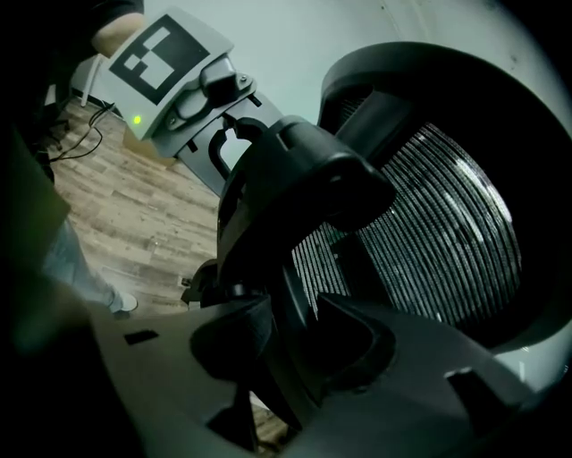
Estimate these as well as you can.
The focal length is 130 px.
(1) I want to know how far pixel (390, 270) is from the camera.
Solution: 0.779 m.
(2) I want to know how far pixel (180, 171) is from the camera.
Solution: 1.250 m.
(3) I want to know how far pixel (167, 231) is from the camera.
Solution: 0.879 m.
